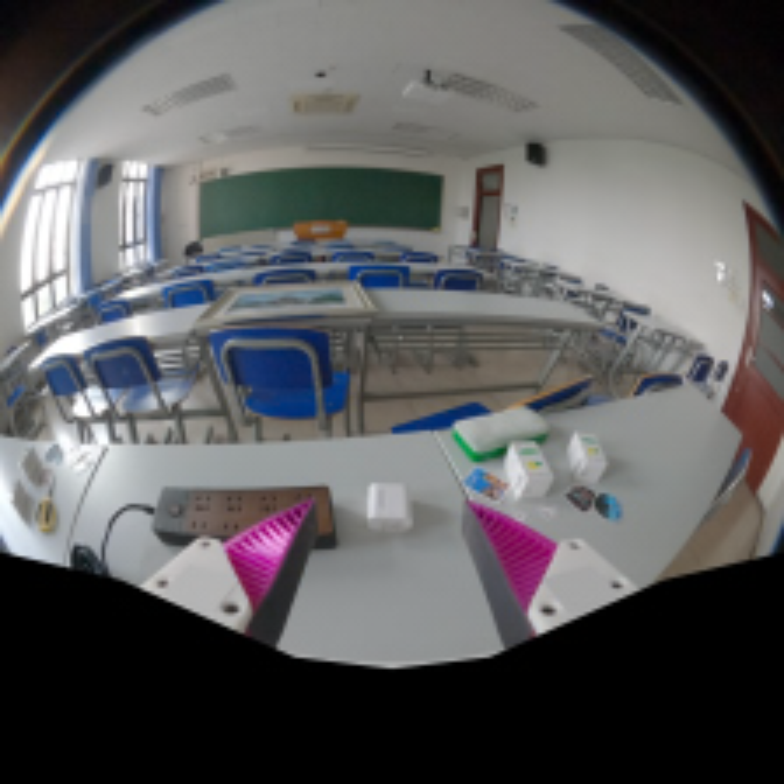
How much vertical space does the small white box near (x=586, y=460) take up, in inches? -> 1.9in.
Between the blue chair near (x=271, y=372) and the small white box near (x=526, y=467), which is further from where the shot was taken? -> The blue chair.
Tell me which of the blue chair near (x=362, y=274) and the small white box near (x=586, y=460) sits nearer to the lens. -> The small white box.
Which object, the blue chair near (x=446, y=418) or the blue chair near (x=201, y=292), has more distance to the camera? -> The blue chair near (x=201, y=292).
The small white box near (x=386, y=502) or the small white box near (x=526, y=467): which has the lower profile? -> The small white box near (x=386, y=502).
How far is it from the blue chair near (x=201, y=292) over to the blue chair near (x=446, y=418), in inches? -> 63.9in.
